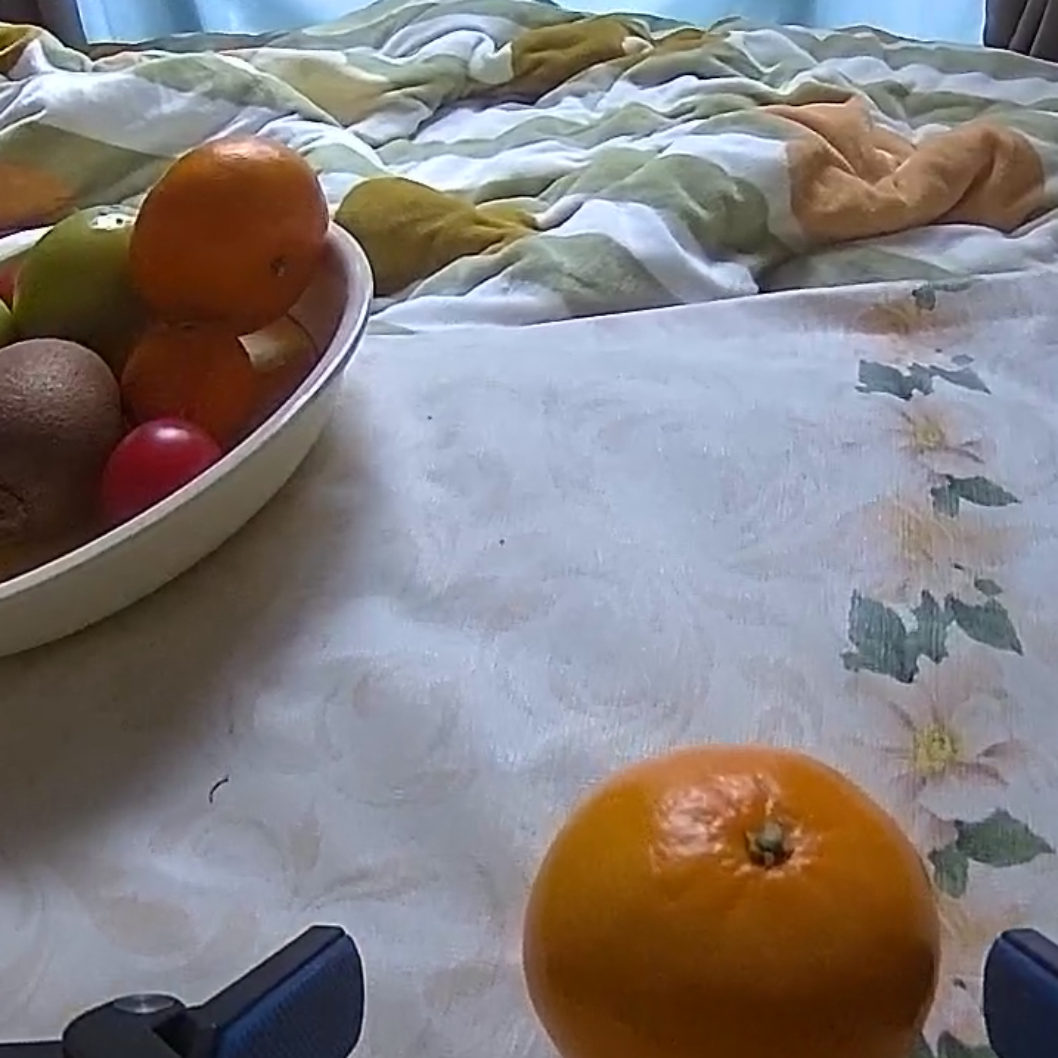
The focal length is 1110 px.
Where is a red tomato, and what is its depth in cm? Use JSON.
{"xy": [163, 456], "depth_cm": 22.4}
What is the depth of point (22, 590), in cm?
19.2
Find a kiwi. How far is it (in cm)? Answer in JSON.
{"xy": [15, 450], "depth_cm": 21.9}
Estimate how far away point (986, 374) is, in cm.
28.4
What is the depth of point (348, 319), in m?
0.248
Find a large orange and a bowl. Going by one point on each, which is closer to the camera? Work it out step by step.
Large orange: pixel (728, 956), depth ≈ 13.1 cm
Bowl: pixel (31, 610), depth ≈ 19.9 cm
Compare the depths: 13.1 < 19.9
Answer: large orange
